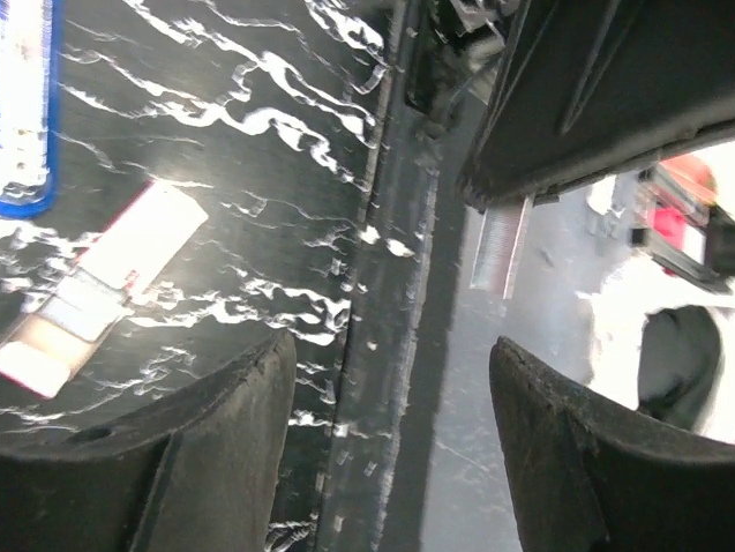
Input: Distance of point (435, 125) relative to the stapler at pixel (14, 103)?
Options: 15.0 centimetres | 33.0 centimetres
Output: 33.0 centimetres
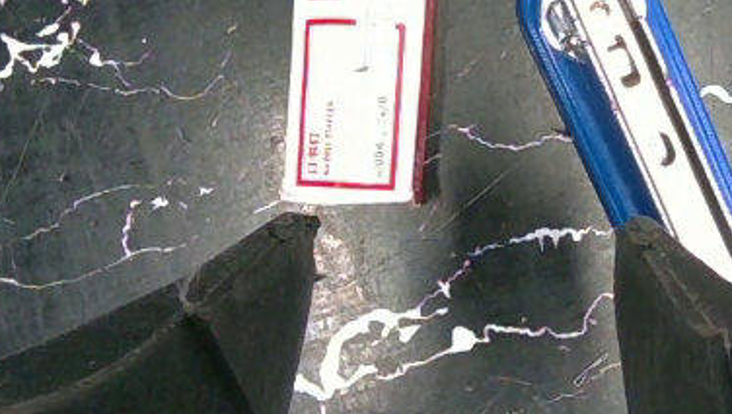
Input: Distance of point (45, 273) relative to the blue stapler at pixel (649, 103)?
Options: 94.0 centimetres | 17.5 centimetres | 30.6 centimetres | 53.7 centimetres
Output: 17.5 centimetres
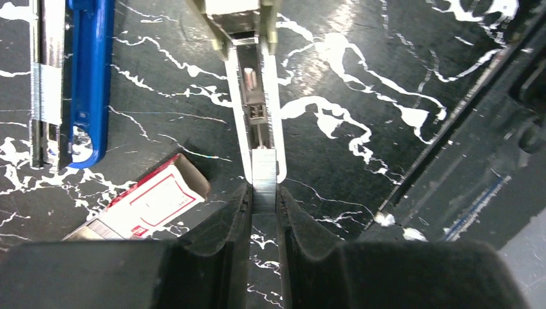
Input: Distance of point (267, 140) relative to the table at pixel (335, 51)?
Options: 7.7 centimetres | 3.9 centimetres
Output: 7.7 centimetres
